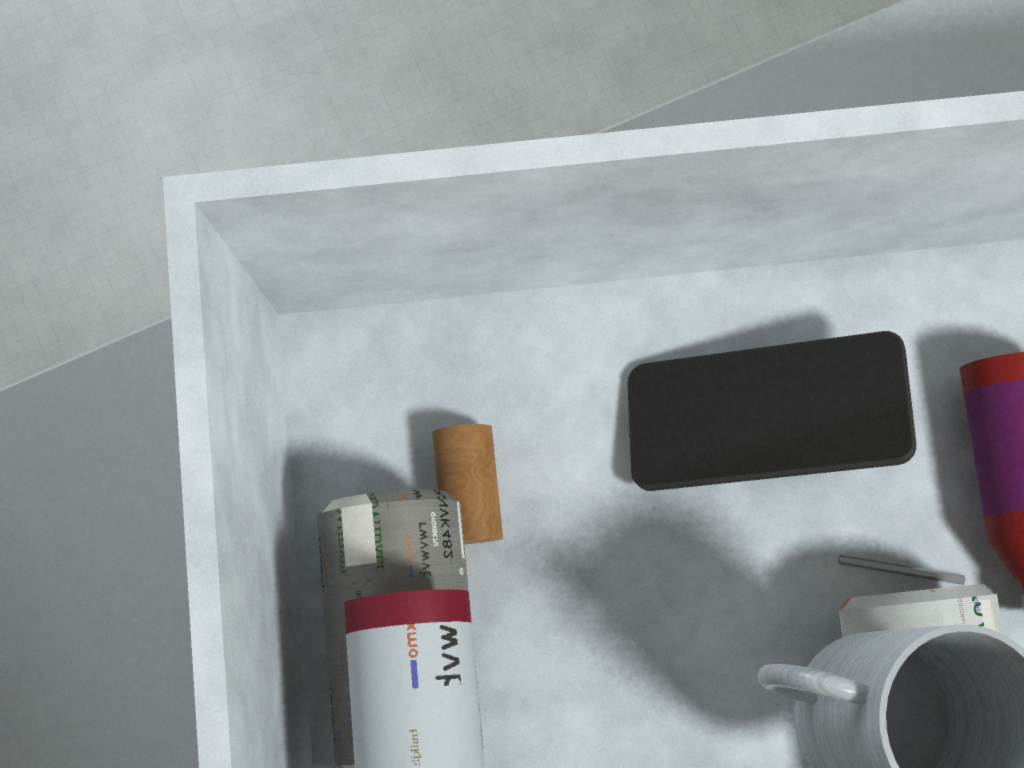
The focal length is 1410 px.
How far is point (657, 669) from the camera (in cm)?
78.7
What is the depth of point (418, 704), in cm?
63.5
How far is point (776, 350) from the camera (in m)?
0.784
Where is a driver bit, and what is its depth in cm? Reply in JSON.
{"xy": [901, 569], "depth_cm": 79.2}
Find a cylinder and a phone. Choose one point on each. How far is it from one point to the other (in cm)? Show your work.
Cylinder: at (470, 478), depth ≈ 77.3 cm
Phone: at (771, 412), depth ≈ 77.3 cm
Gap in the image plane ≈ 16.9 cm
Depth gap = 77.3 − 77.3 = 0.0 cm
Total distance = √(gap in the image plane² + depth gap²) = √(16.9² + 0.0²) = 16.9 cm
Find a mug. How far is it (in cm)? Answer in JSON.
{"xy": [928, 702], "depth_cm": 69.8}
